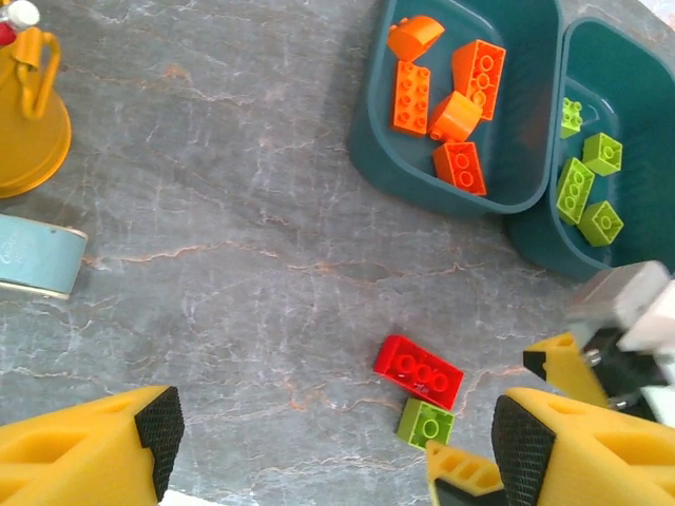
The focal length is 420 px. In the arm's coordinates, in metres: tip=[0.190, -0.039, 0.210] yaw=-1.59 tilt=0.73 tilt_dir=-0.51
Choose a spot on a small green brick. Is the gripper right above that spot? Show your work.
Small green brick: pixel (425, 422)
Where the gripper would land: (223, 356)
Gap right in the picture ≈ 0.143 m
Gap up in the picture ≈ -0.050 m
Picture right, in the arm's axes = (cos(yaw), sin(yaw)) = (cos(-1.59), sin(-1.59)) = (-0.019, -1.000)
Picture up, in the arm's axes = (-sin(yaw), cos(yaw)) = (1.000, -0.019)
Move = gap right × picture right + gap up × picture up = 0.143 × (-0.019, -1.000) + (-0.050) × (1.000, -0.019) = (-0.053, -0.142) m
Goal = tip + move = (0.190, -0.039) + (-0.053, -0.142) = (0.137, -0.181) m
Length of the move = √((-0.053)² + (-0.142)²) = 0.152 m
Lined up (within 0.02 m)? 0.152 ≥ 0.02, so no
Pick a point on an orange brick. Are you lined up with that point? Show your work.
Orange brick: pixel (413, 79)
Where the gripper would land: (223, 356)
Gap right in the picture ≈ 0.154 m
Gap up in the picture ≈ 0.234 m
Picture right, in the arm's axes = (cos(yaw), sin(yaw)) = (cos(-1.59), sin(-1.59)) = (-0.019, -1.000)
Picture up, in the arm's axes = (-sin(yaw), cos(yaw)) = (1.000, -0.019)
Move = gap right × picture right + gap up × picture up = 0.154 × (-0.019, -1.000) + 0.234 × (1.000, -0.019) = (0.231, -0.158) m
Goal = tip + move = (0.190, -0.039) + (0.231, -0.158) = (0.421, -0.197) m
Length of the move = √(0.231² + (-0.158)²) = 0.280 m
Lined up (within 0.02 m)? 0.280 ≥ 0.02, so no
